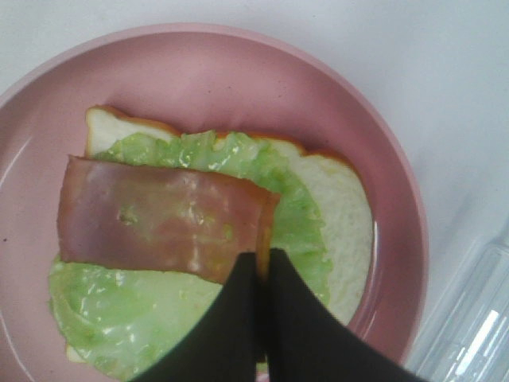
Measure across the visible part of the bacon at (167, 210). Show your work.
True size ≈ 4.1 cm
Edges: (159, 270), (173, 168)
Size in the image = √((173 - 159)² + (270 - 168)²) = 103 px
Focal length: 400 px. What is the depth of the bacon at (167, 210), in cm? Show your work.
Depth = focal length · true size / size in the image = 400 · 4.1 / 103 = 15.9 cm
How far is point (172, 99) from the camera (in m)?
0.179
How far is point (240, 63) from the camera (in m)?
0.175
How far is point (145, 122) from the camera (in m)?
0.164
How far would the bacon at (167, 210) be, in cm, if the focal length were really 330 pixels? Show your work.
Depth = focal length · true size / size in the image = 330 · 4.1 / 103 = 13.1 cm
